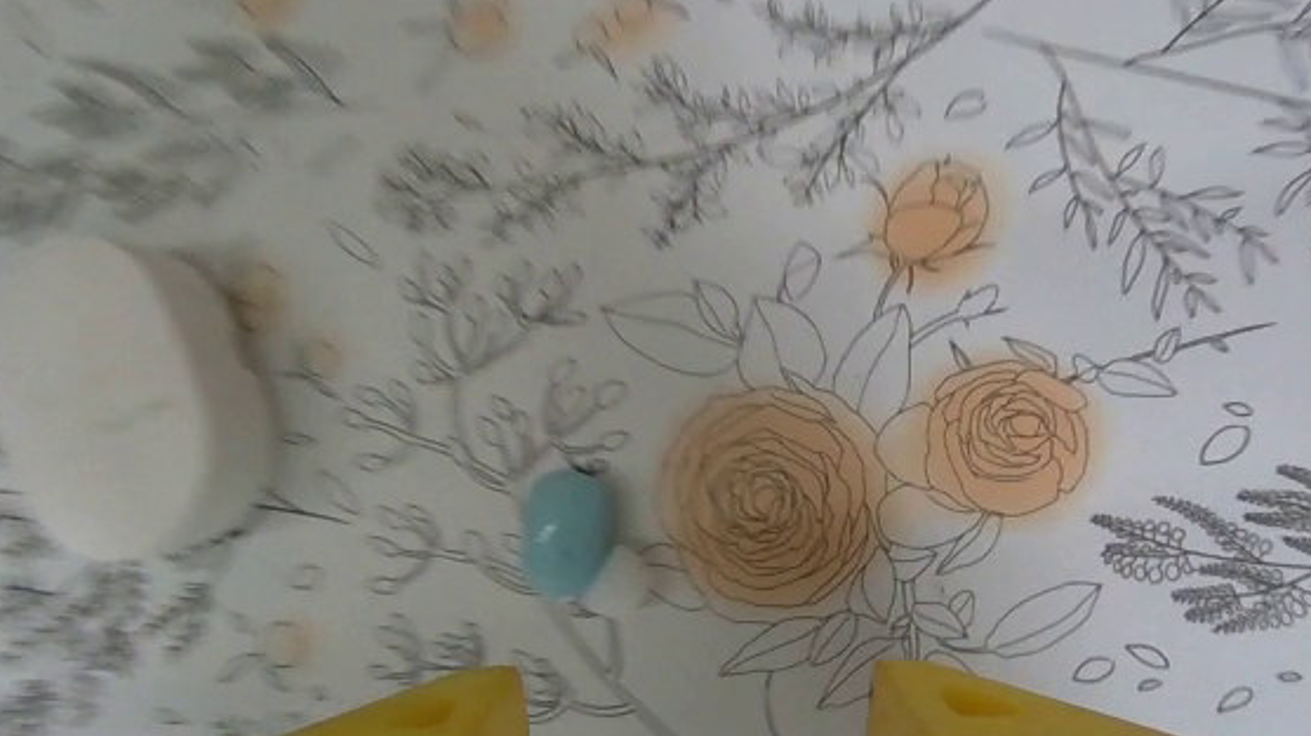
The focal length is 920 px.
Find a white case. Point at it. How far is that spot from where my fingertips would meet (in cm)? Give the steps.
Where the fingertips would meet: at (698, 708), depth ≈ 9.3 cm
White case: at (118, 396), depth ≈ 15.5 cm
Forward = object depth - fingertip depth = 15.5 - 9.3 = 6.2 cm
Right of the fingertips ≈ -9.8 cm
Down from the fingertips ≈ -2.9 cm
Straight-line distance = sqrt(forward^2 + right^2 + down^2) = sqrt(6.2^2 + (-9.8)^2 + (-2.9)^2) = 12.0 cm
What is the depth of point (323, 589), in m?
0.17
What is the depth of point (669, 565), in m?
0.16
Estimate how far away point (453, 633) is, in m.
0.17
